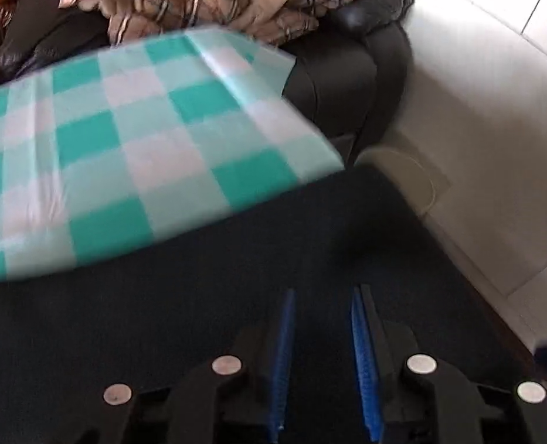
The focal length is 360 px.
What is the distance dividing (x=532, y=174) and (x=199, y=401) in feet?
2.860

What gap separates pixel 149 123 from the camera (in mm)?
294

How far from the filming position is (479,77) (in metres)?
0.692

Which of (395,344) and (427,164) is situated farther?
(427,164)

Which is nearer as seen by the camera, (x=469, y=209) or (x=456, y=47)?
(x=456, y=47)

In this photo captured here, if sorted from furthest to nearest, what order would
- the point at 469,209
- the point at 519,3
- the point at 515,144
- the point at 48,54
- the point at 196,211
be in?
the point at 469,209 > the point at 515,144 > the point at 519,3 > the point at 48,54 > the point at 196,211

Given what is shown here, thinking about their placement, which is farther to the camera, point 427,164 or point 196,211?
point 427,164

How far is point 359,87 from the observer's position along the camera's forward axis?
736 mm

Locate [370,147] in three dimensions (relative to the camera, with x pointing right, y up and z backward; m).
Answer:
(0.259, 0.201, -0.945)

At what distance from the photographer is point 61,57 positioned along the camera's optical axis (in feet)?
1.412

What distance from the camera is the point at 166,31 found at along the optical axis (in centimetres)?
51.3

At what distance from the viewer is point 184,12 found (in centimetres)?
52.2

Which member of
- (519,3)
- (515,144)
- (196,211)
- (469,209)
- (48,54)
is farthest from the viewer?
(469,209)

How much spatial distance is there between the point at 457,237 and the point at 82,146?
0.970m

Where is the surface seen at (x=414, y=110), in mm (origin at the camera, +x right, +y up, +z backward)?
(374, 302, -895)

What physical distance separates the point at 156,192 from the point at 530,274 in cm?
92.9

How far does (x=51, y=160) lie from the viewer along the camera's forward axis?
0.850ft

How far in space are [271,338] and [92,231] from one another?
0.183 metres

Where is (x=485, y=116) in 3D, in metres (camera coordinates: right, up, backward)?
(0.492, 0.250, -0.724)

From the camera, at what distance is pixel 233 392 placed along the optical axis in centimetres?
7.8

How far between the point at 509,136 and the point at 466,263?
41.6 centimetres

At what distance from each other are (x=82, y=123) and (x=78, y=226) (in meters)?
0.113

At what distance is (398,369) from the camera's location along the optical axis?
0.079m
